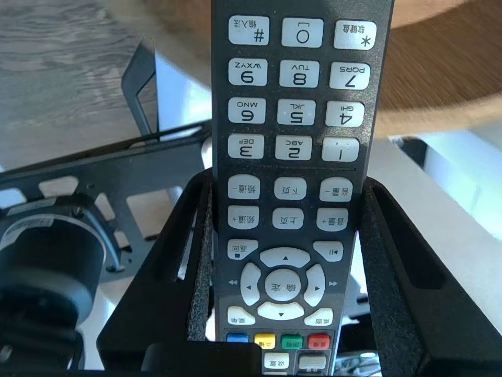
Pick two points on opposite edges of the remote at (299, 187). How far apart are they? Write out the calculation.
True span ≈ 5.1 cm
Edge pixels: (214, 187), (362, 187)
Span in the image = 362 - 214 = 148 px
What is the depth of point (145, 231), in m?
0.36
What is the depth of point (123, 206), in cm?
33.7
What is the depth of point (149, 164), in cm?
31.4
